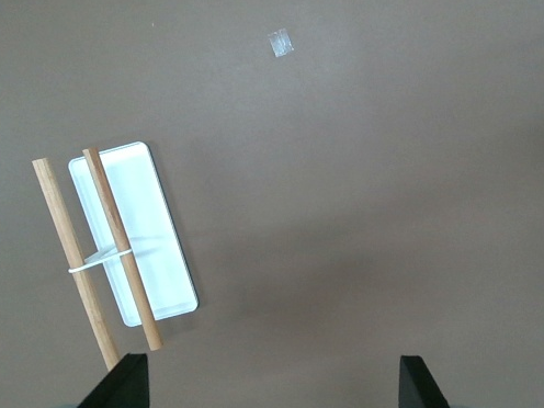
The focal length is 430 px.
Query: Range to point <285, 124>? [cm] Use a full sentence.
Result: The depth of point <285, 124> is 55.6 centimeters.
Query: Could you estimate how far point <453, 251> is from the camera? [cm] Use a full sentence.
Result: Point <453, 251> lies at roughly 57.3 centimeters from the camera.
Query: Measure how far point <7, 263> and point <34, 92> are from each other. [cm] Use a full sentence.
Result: The Euclidean distance from point <7, 263> to point <34, 92> measures 23.5 centimeters.
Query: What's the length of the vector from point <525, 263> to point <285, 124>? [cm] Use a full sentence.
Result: distance from point <525, 263> to point <285, 124> is roughly 38.8 centimeters
